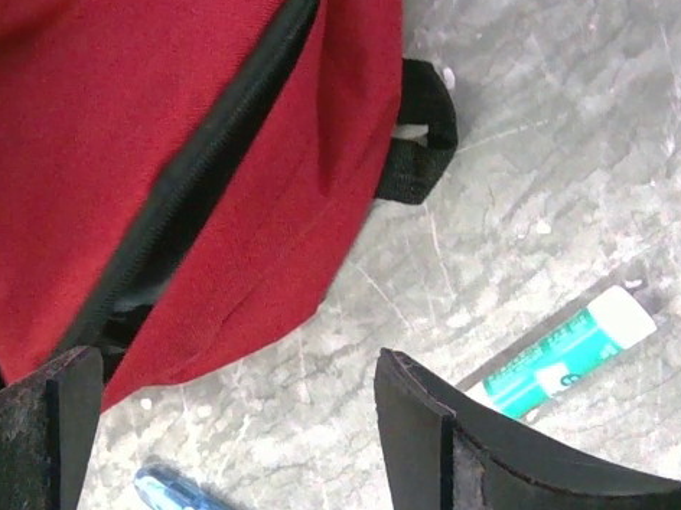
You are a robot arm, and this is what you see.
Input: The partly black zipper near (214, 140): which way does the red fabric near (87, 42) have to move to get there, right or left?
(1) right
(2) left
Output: (1) right
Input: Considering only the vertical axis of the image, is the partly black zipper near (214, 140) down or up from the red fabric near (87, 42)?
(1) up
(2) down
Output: (2) down
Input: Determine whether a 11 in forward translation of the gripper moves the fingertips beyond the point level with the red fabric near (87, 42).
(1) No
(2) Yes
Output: (2) Yes
